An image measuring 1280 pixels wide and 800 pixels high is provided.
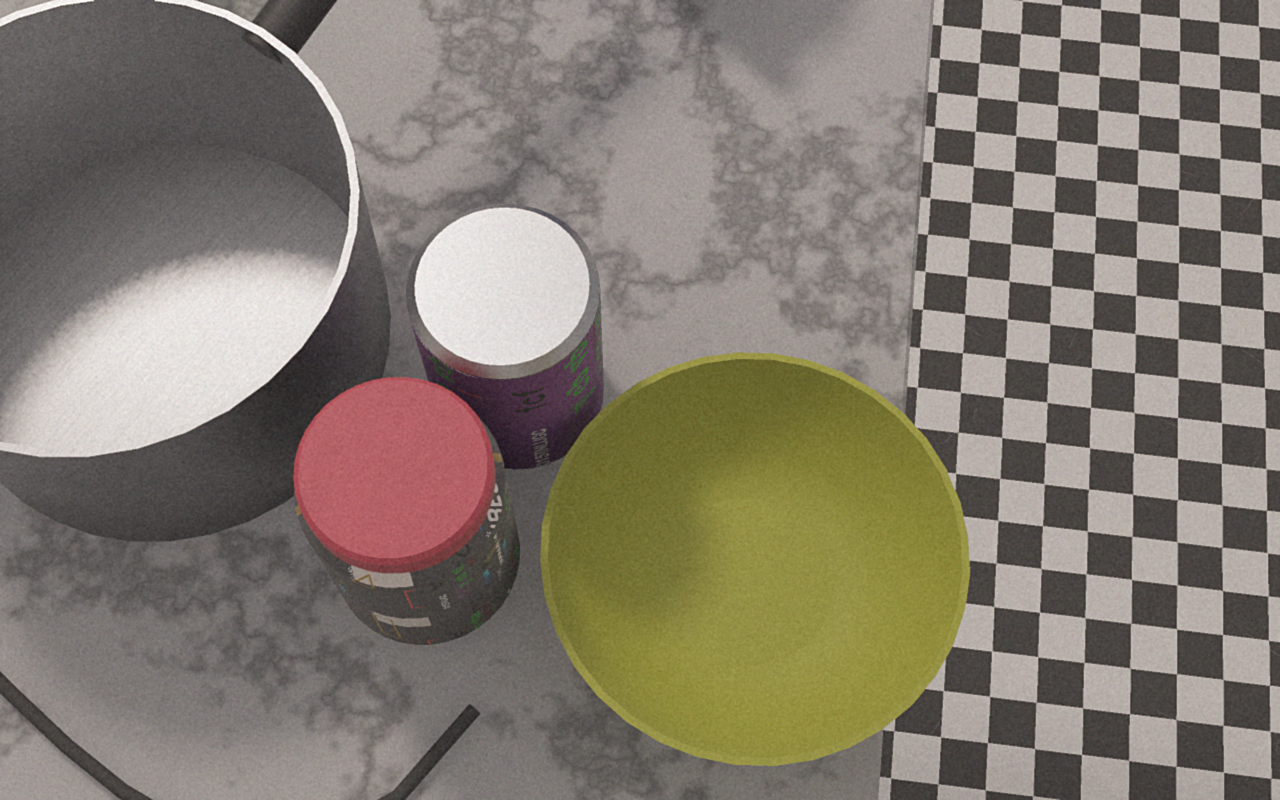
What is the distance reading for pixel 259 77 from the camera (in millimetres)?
698

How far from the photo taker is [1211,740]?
1506 millimetres

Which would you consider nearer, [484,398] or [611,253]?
[484,398]

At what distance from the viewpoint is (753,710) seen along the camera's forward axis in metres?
0.666

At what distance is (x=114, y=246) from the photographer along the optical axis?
0.752 meters

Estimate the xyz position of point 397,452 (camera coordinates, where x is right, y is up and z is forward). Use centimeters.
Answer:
(-8.7, -1.9, 59.8)

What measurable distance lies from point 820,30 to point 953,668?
86.6cm

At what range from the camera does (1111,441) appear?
1613mm

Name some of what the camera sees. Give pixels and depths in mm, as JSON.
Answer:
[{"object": "jar", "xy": [408, 509], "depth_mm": 590}]

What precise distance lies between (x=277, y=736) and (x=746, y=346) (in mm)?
261

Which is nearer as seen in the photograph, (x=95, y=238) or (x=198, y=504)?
(x=198, y=504)

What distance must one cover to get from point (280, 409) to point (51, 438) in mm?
144

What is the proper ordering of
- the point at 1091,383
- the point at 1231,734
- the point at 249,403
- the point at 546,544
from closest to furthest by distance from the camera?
the point at 249,403, the point at 546,544, the point at 1231,734, the point at 1091,383

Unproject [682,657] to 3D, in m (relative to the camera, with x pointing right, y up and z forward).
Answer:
(0.017, -0.106, 0.683)

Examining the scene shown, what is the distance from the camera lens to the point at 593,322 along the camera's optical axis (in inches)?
24.76

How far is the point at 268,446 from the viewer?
65.4 cm

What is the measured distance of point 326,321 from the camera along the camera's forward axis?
624 millimetres

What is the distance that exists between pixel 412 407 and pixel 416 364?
0.134m
